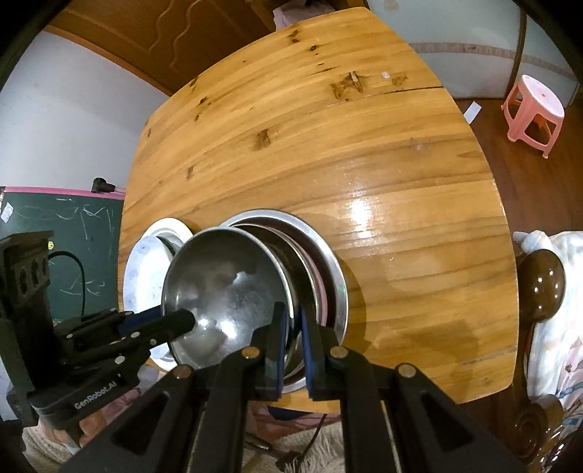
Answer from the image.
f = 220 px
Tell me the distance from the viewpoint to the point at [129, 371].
3.5 inches
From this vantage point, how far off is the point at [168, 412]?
1.8 inches
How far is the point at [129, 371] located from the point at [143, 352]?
0.8 inches
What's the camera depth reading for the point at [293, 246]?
5.4 inches
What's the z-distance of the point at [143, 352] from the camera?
4.3 inches
